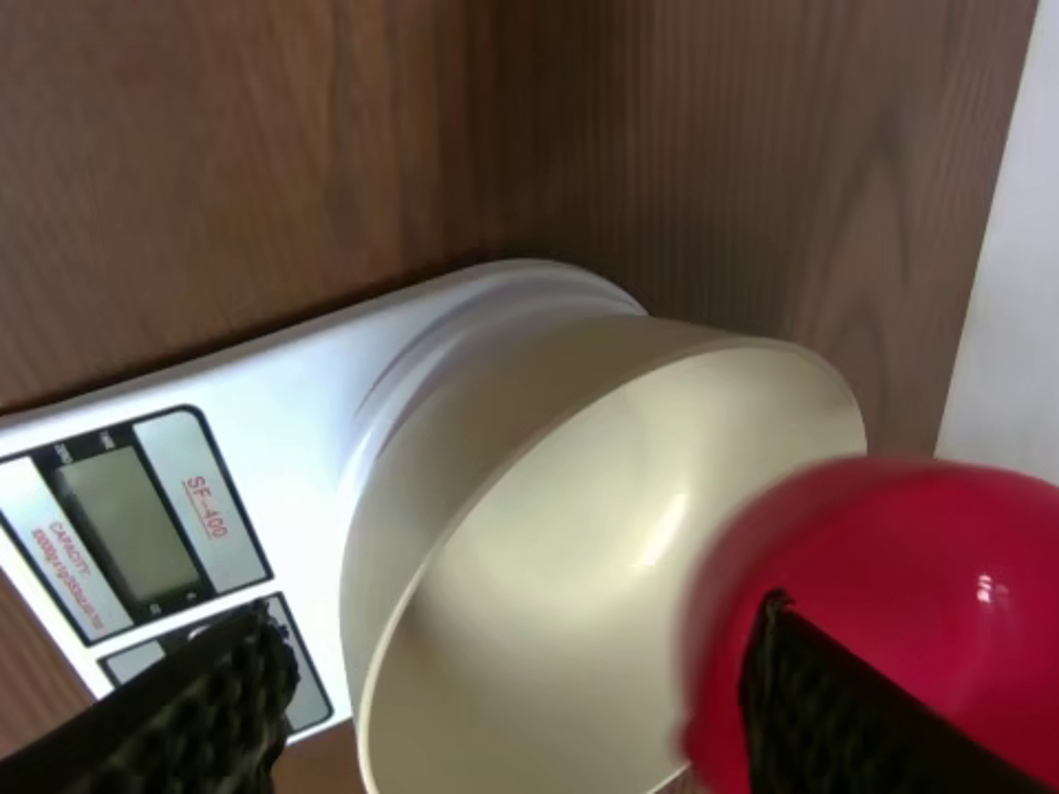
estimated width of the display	19 millimetres
